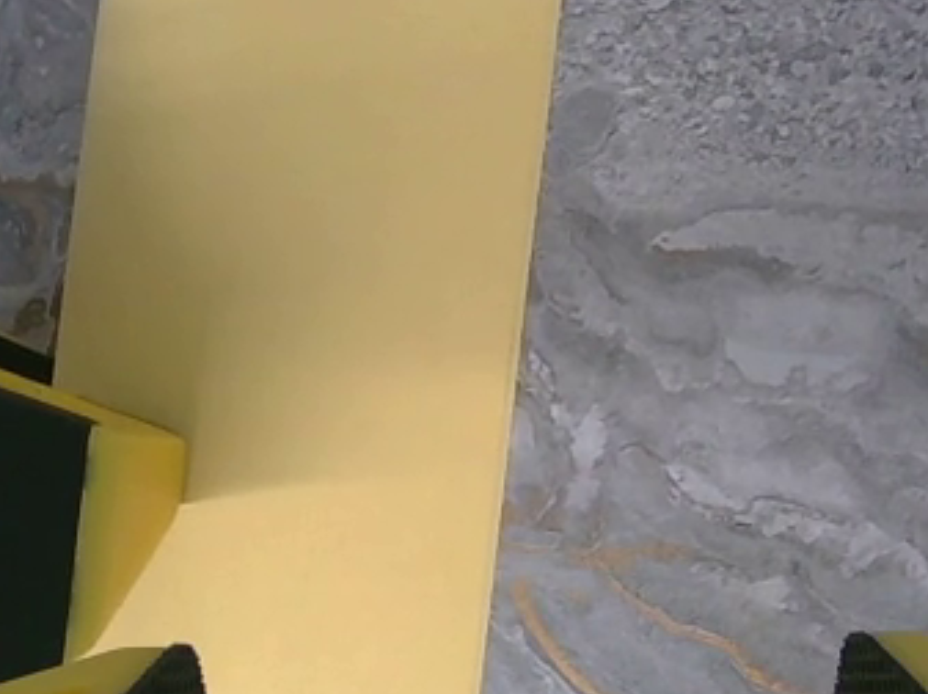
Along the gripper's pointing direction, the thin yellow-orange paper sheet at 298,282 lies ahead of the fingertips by 110 millimeters.
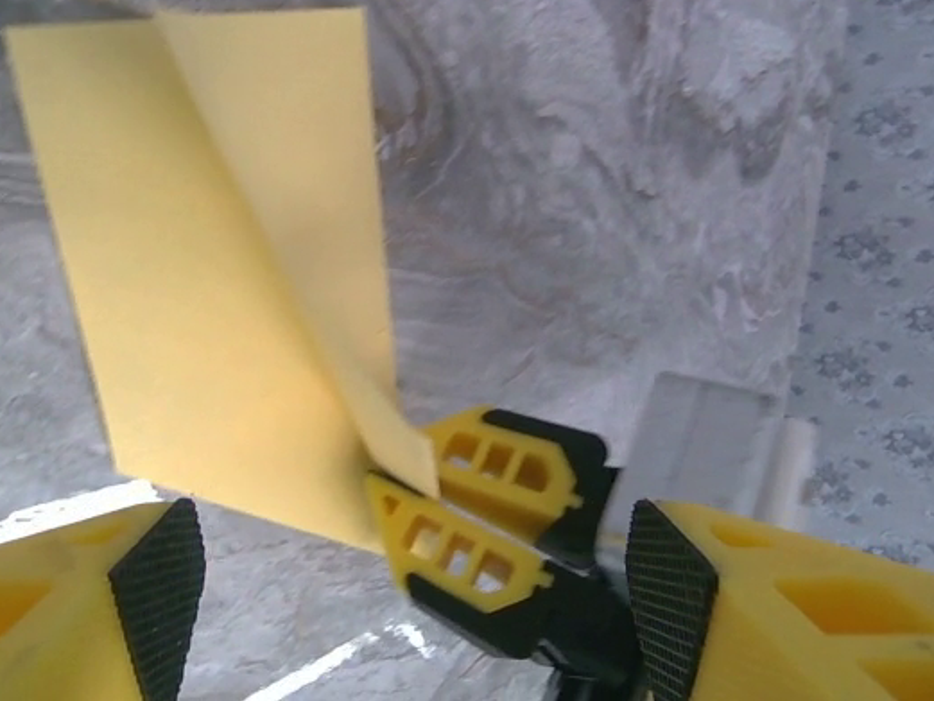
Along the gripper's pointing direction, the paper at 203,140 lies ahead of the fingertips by 97 millimeters.
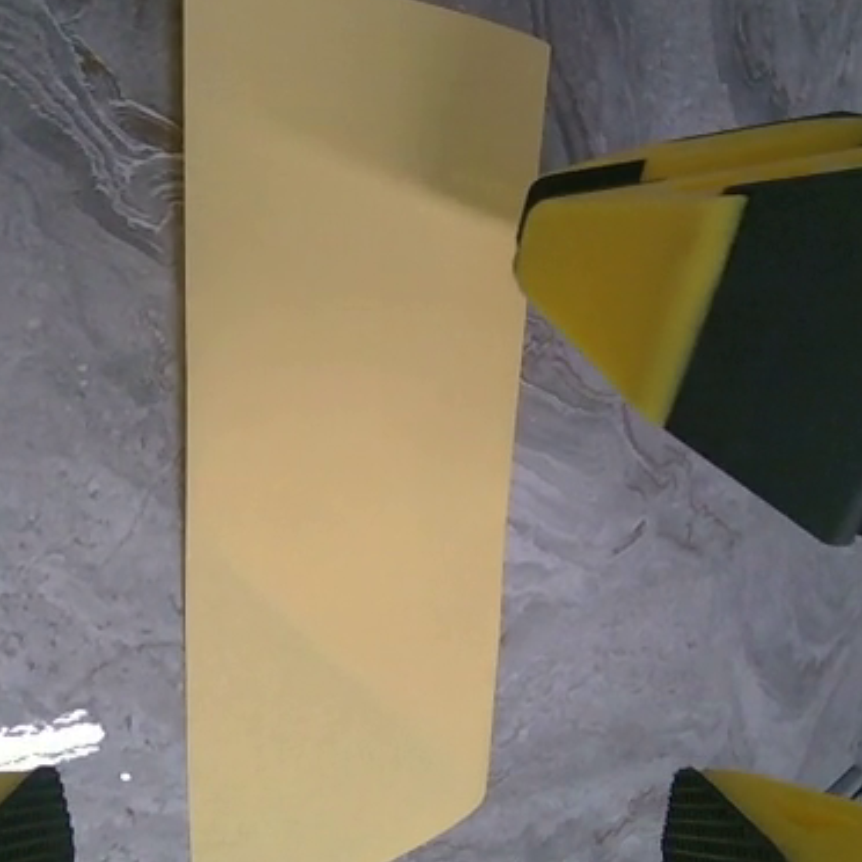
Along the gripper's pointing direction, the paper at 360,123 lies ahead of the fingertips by 125 millimeters.
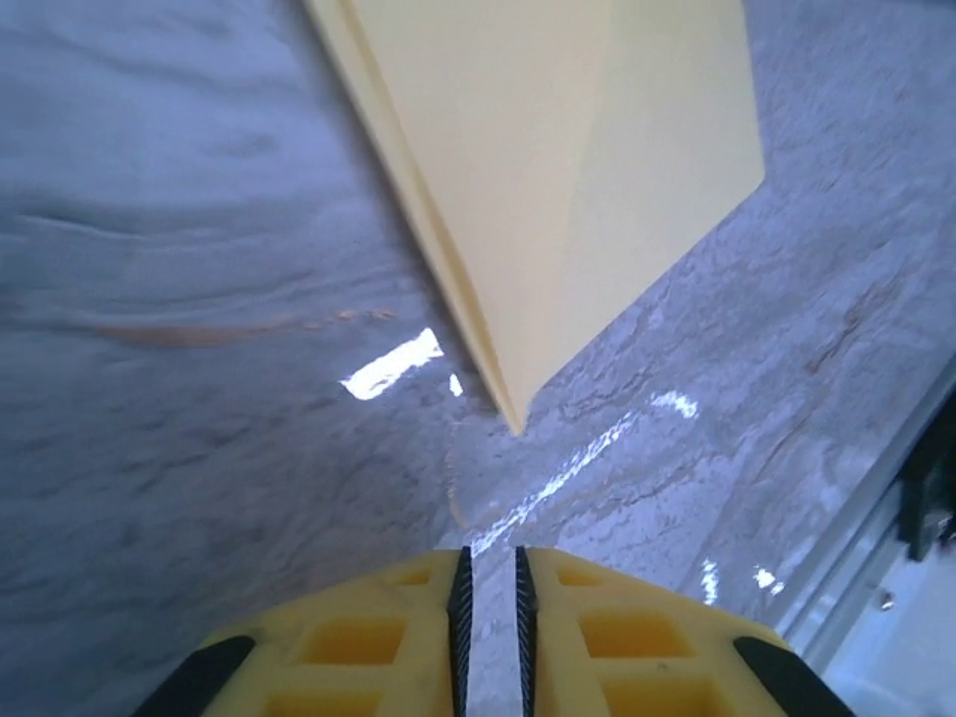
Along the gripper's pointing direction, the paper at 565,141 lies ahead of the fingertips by 37 millimeters.
